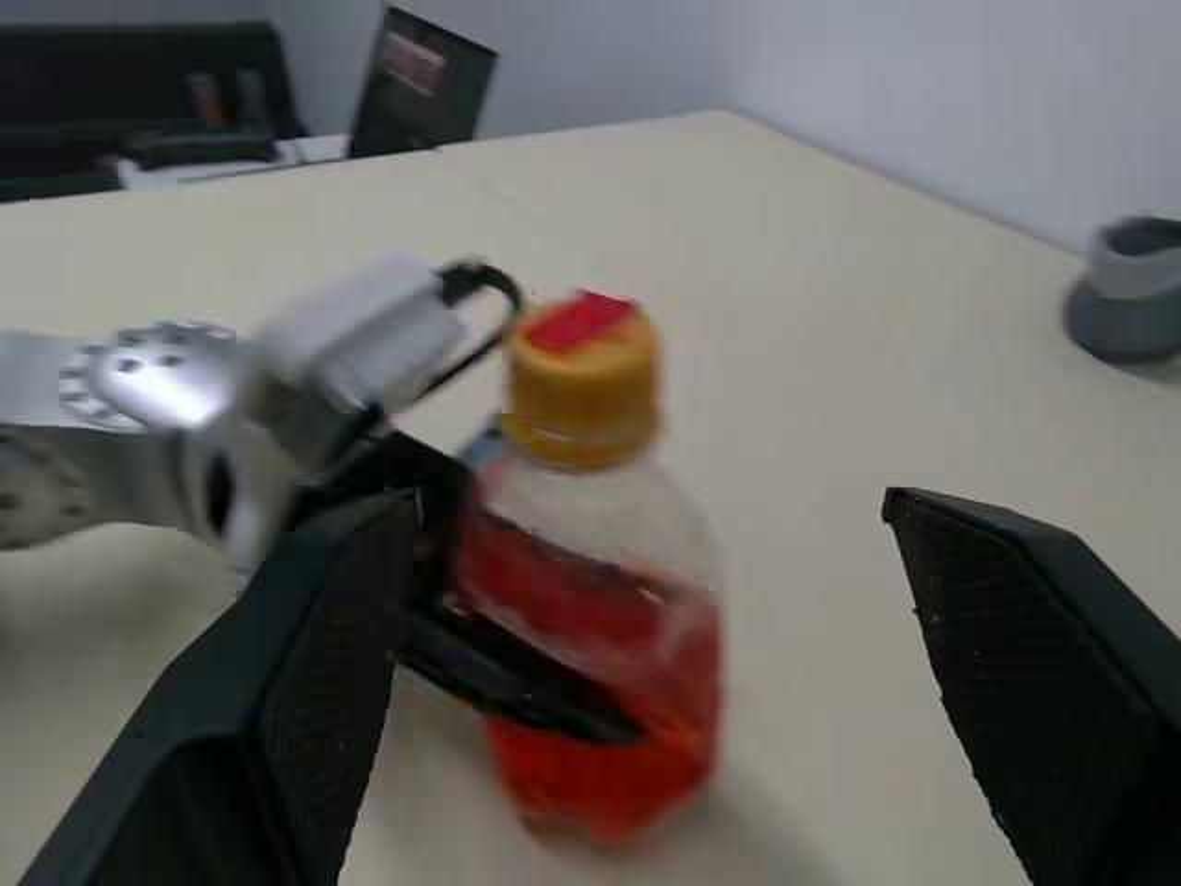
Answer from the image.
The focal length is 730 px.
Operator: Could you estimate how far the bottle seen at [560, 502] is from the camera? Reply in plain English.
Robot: Relative to the camera, the bottle seen at [560, 502] sits at a depth of 14.8 centimeters.
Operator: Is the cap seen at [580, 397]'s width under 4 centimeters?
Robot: Yes.
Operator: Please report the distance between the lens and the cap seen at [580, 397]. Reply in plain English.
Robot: The depth of the cap seen at [580, 397] is 13.1 centimeters.
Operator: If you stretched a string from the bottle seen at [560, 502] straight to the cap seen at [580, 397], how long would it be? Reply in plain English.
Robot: The actual distance between the bottle seen at [560, 502] and the cap seen at [580, 397] is close to 2.7 centimeters.
